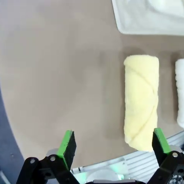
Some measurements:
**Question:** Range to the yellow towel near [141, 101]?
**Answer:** roughly 28.8 centimetres

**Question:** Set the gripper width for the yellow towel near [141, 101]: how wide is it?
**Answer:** roughly 7.5 centimetres

